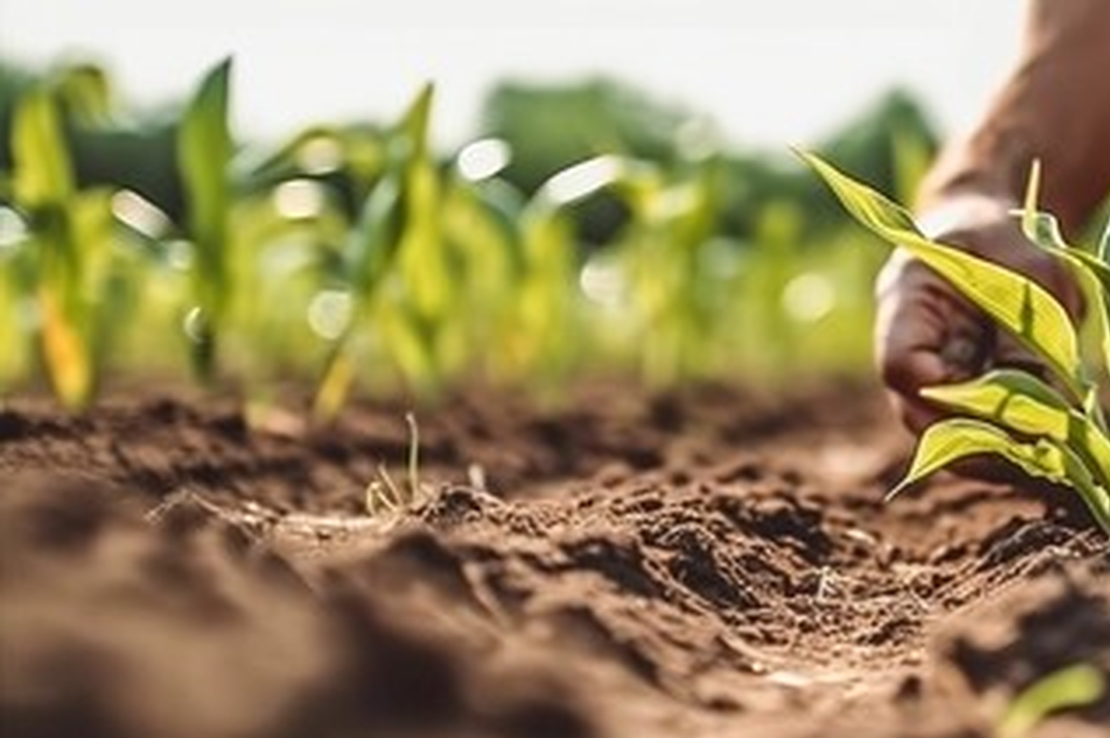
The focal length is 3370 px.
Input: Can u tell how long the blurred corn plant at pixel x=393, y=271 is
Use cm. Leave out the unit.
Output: 36
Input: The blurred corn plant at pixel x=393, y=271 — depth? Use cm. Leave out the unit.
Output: 364
